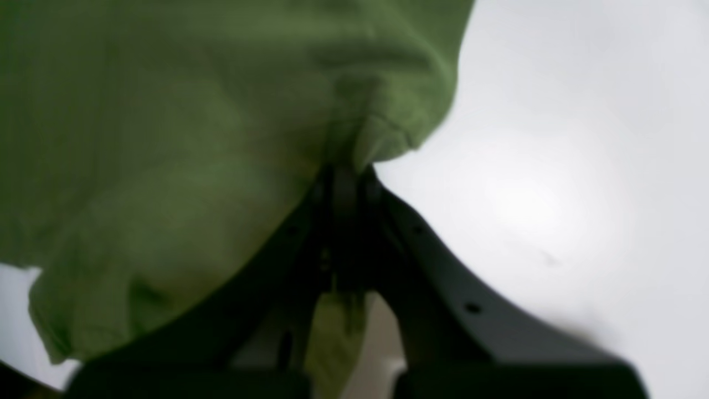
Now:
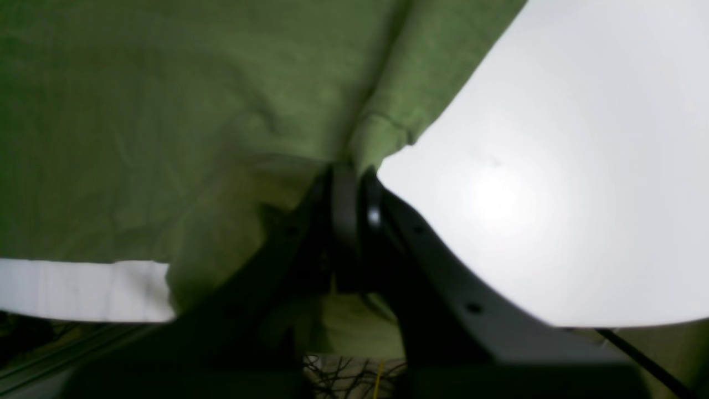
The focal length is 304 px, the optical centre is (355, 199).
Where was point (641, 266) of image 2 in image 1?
out of view
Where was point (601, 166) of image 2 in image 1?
out of view
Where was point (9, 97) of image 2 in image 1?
out of view
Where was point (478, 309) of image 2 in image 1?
on the gripper
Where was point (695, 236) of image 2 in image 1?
out of view
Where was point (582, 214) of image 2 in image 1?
[687, 321]
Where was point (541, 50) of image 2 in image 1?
[624, 84]
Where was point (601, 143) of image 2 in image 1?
out of view
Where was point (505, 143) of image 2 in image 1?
[568, 220]
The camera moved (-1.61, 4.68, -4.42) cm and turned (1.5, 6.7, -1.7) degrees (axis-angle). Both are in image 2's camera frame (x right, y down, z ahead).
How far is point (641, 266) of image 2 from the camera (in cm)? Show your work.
Match in image 1: out of view, so can't triangulate
Depth ≈ 17.4 cm
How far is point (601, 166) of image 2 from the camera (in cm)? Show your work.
Match in image 1: out of view, so can't triangulate
Depth ≈ 17.2 cm
